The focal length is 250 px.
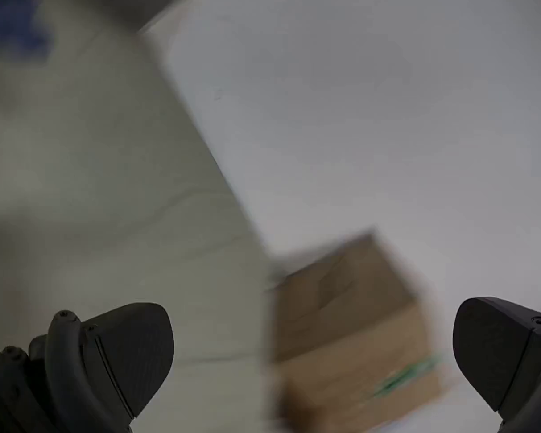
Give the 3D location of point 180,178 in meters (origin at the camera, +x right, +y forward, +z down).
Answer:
(-0.302, 0.817, -0.119)

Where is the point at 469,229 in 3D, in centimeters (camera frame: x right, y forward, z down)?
(109.4, 112.2, 11.6)

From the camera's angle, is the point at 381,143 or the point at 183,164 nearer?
the point at 183,164

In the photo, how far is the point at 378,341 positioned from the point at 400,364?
14.2 cm

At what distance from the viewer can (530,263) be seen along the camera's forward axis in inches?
44.94

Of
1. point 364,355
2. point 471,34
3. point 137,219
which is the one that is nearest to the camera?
point 137,219

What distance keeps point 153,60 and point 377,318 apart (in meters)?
1.358

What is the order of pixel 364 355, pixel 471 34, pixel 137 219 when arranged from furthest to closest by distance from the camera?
pixel 471 34 > pixel 364 355 > pixel 137 219

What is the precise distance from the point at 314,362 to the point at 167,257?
0.482 m

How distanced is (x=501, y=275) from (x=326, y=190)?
1.356 m

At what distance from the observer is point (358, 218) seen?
1163 mm

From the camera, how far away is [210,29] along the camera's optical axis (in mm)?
1001

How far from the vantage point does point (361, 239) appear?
3.897 ft

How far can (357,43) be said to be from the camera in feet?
3.125

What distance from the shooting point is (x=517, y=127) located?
3.107ft

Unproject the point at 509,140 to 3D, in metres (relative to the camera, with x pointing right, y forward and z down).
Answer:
(1.386, 0.975, -0.398)

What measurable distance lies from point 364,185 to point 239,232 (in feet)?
2.027

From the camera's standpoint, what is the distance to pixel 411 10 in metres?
0.861

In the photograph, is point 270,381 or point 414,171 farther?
point 414,171

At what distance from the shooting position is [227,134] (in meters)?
1.123

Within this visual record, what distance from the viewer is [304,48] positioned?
990mm

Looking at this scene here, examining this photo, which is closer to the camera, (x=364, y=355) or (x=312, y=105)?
(x=364, y=355)

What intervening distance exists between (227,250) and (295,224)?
388 mm
